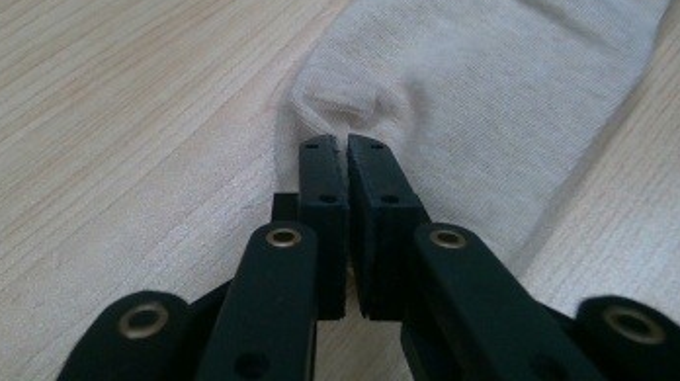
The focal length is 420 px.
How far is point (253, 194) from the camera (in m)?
0.122
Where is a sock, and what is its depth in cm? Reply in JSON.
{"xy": [475, 63], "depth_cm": 12.2}
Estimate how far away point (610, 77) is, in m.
0.129
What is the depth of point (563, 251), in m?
0.108
